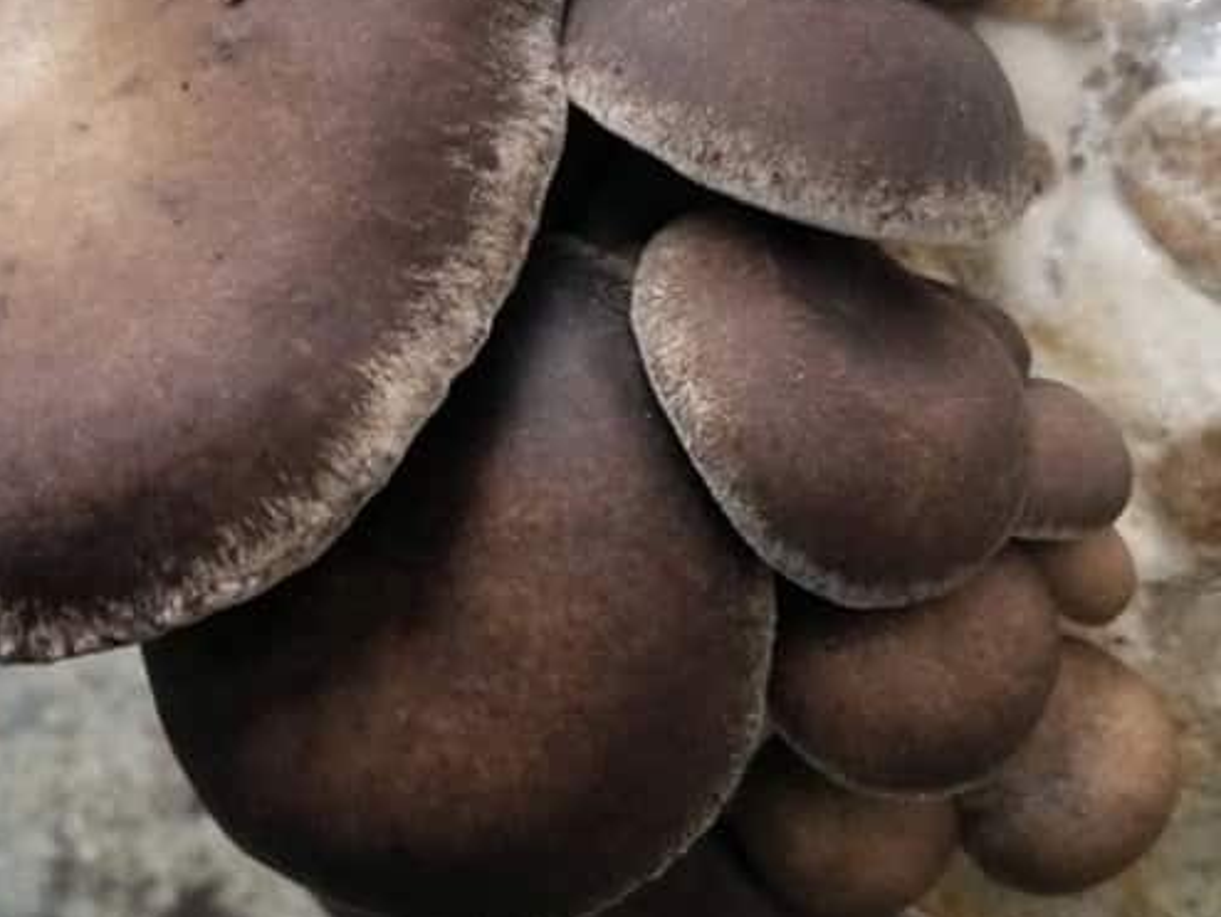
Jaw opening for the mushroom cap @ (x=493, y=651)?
2.2 inches.
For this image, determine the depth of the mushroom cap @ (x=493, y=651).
9.5 inches.
